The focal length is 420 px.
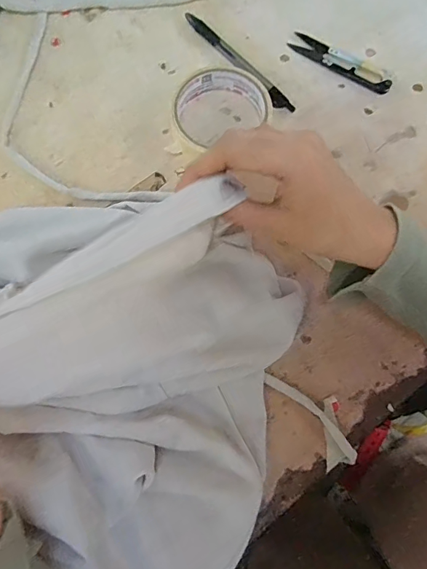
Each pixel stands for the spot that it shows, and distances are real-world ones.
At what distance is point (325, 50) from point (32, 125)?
0.922 ft

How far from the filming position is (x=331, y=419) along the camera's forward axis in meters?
0.330

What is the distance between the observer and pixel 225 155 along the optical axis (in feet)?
0.787

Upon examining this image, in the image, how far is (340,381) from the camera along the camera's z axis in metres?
0.338

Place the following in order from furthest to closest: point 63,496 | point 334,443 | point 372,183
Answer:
point 372,183, point 334,443, point 63,496

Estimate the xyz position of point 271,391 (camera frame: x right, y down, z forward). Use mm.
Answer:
(46, 84, 335)

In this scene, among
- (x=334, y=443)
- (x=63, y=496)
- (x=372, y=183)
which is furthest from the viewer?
(x=372, y=183)

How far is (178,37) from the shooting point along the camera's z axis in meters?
0.406

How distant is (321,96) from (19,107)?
0.913 feet

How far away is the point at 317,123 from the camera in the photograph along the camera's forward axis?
0.387 meters

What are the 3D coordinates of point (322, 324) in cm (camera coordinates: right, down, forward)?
(9.0, 3.3, 34.8)

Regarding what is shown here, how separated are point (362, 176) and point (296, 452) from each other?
0.239 meters

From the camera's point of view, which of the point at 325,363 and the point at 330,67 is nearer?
the point at 325,363

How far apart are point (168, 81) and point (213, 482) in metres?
0.349

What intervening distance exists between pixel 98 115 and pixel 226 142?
0.204 m

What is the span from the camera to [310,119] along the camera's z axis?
387 millimetres

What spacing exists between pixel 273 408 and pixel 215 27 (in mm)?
359

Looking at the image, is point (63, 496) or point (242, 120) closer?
point (63, 496)

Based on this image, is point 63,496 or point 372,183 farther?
point 372,183

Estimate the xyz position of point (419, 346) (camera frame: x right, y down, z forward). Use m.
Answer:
(0.166, 0.050, 0.342)

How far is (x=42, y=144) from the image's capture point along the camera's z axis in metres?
0.380

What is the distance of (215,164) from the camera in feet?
0.795

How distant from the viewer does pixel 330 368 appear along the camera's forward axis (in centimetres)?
34.1
